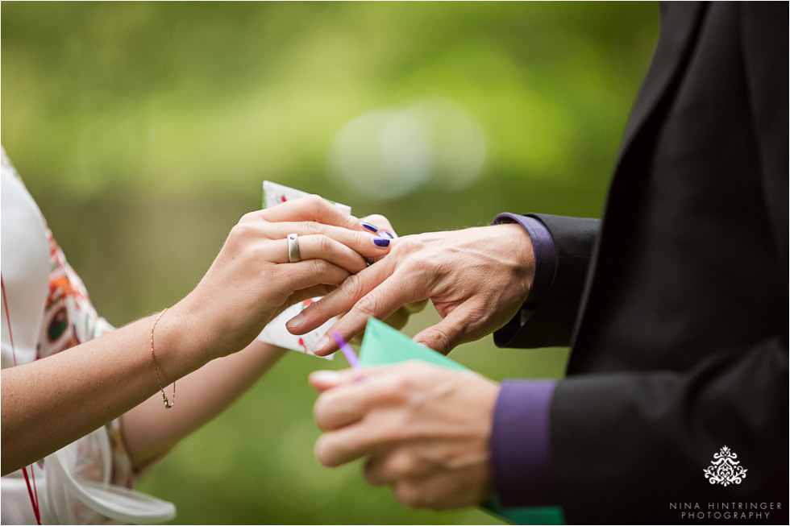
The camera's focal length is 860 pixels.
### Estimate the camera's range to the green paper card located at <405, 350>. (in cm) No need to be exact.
51cm

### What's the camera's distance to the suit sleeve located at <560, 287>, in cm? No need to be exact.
70cm

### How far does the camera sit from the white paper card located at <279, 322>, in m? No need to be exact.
0.76m

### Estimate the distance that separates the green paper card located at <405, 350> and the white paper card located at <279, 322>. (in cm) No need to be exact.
27cm

